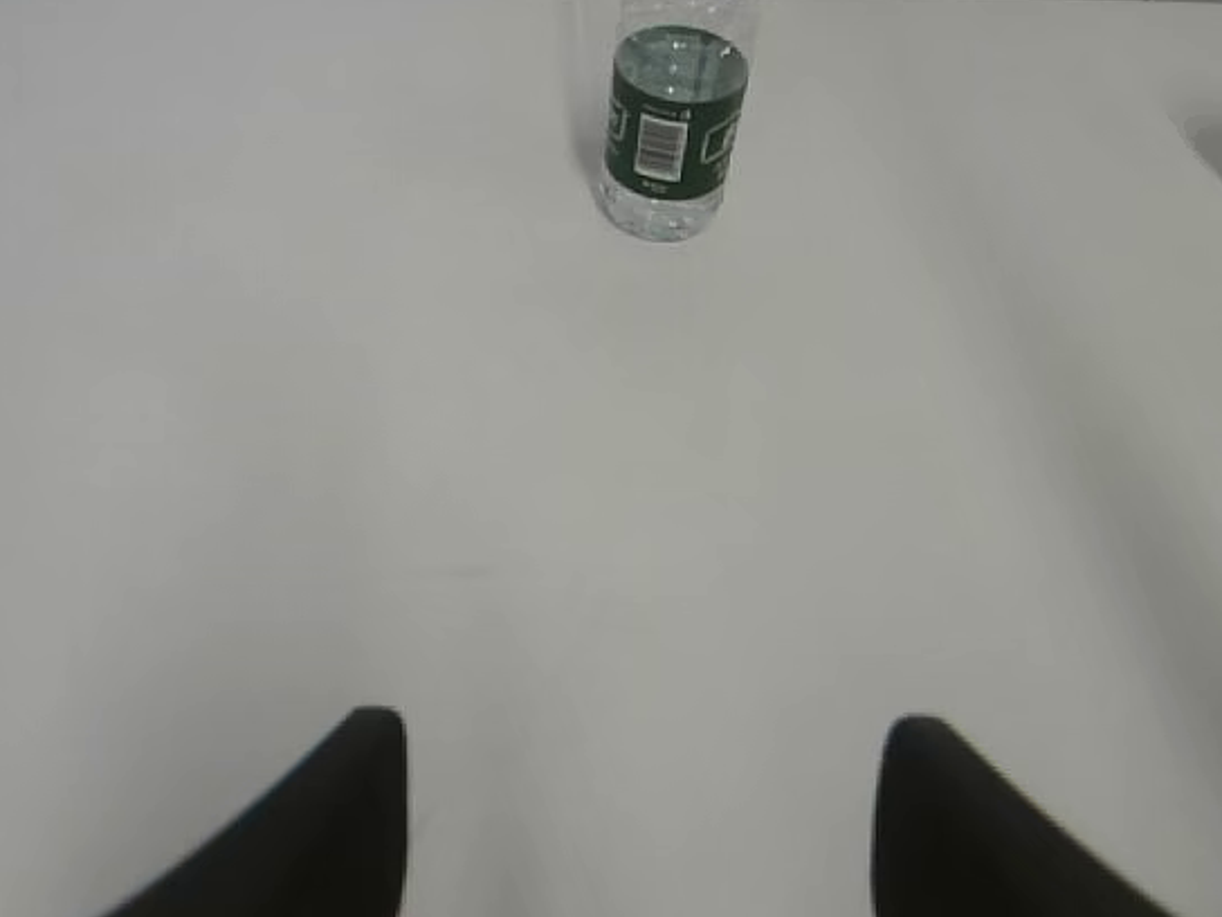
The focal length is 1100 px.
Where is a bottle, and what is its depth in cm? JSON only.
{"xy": [686, 25], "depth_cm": 46.8}
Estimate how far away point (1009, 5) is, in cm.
70.2
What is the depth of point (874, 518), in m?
0.448
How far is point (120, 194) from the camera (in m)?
0.538
